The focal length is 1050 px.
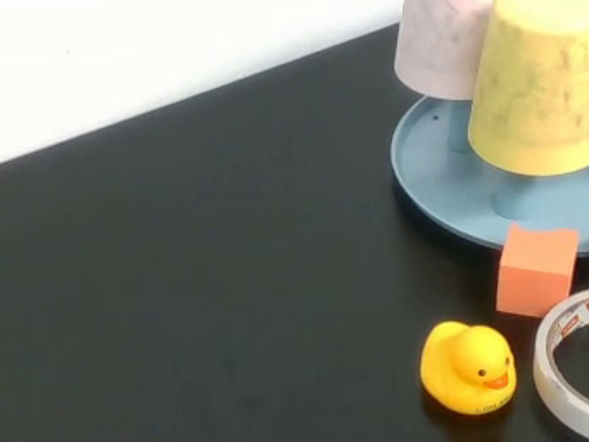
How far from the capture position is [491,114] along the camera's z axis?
0.617 meters

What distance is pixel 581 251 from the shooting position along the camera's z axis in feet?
2.150

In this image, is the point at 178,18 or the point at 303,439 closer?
the point at 303,439

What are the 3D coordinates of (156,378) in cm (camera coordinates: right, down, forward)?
(-7.9, 9.0, 59.5)

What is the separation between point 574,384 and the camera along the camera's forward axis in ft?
1.887

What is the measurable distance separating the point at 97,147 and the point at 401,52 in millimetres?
237

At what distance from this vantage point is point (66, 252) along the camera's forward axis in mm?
685

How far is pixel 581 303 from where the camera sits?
1.983 ft

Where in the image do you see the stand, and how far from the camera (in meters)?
[429, 168], 0.721 meters

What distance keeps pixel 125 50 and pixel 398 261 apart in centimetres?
26.6

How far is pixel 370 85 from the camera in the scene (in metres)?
0.811

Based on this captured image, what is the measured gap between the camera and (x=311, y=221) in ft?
2.274

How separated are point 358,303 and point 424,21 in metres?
0.178

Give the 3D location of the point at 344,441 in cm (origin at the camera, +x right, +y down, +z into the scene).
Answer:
(2.7, 11.7, 55.2)

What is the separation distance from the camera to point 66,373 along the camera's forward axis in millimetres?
602

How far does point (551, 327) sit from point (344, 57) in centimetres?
33.1

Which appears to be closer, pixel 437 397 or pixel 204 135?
pixel 437 397
